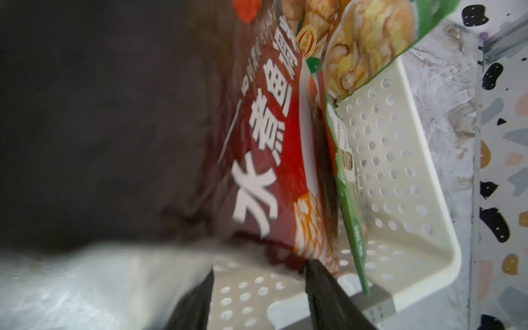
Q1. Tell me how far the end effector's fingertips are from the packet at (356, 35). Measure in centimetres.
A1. 19.4 centimetres

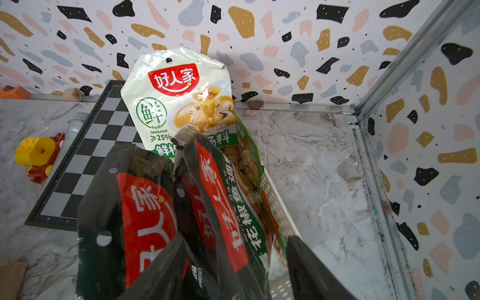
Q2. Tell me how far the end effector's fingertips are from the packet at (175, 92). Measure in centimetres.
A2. 25.3 centimetres

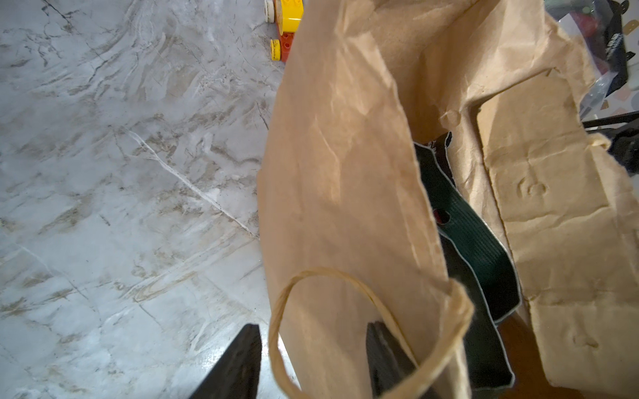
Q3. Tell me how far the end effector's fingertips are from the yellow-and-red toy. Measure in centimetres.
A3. 37.3 centimetres

